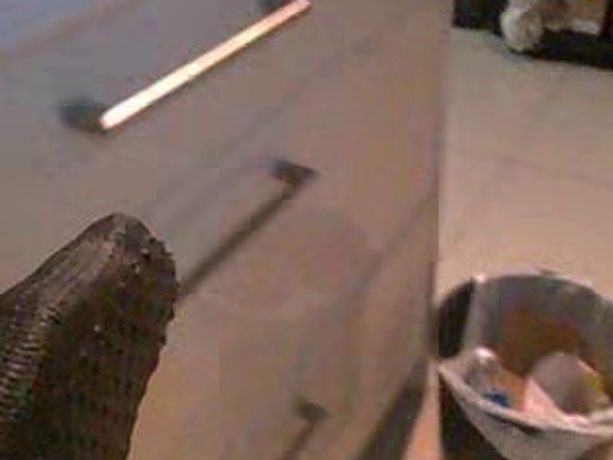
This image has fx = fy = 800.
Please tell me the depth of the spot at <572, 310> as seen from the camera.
Approximately 933 mm.
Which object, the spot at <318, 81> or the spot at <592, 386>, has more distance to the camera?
The spot at <592, 386>.
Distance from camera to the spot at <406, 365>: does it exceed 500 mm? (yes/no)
Yes.
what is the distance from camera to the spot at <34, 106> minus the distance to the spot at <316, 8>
Approximately -197 mm.
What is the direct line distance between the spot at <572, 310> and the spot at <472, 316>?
Approximately 119 mm.
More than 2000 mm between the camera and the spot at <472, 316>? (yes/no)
No.
